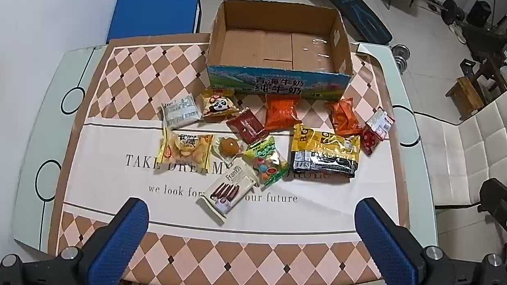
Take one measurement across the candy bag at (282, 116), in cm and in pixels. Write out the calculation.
True span ≈ 8.4 cm
Opposite edges: (282, 95), (282, 129)
Span in pixels = 129 − 95 = 34 px
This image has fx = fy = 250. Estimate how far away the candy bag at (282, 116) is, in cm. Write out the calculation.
Depth = focal length × true span ÷ span in pixels = 250 × 8.4 ÷ 34 = 61.8 cm
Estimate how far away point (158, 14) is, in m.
1.050
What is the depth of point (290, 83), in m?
0.550
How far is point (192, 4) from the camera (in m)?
1.097
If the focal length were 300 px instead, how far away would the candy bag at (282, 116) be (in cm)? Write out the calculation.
Depth = focal length × true span ÷ span in pixels = 300 × 8.4 ÷ 34 = 74.1 cm
